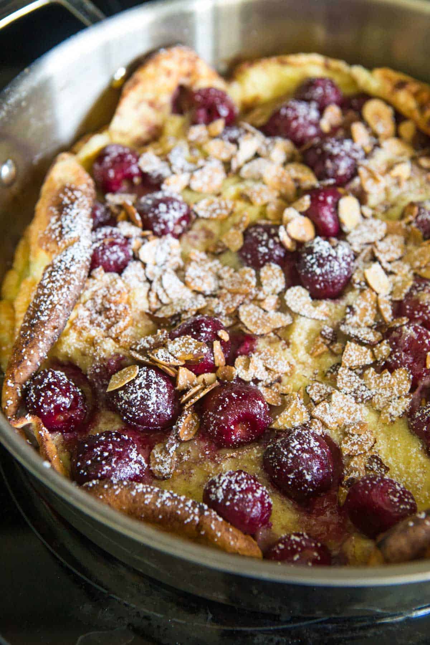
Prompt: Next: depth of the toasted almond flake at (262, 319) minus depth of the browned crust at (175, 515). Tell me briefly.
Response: Just about 5.4 centimetres.

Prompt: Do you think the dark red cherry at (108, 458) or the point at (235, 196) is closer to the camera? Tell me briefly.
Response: Should be the dark red cherry at (108, 458).

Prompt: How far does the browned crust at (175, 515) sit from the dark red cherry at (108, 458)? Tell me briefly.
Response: They're about 3.0 centimetres apart.

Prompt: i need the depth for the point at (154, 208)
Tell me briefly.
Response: It's roughly 33.1 centimetres from the lens.

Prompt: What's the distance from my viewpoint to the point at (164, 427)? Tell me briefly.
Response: Maybe 29.0 centimetres.

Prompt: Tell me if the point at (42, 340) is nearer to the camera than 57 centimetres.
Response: Yes.

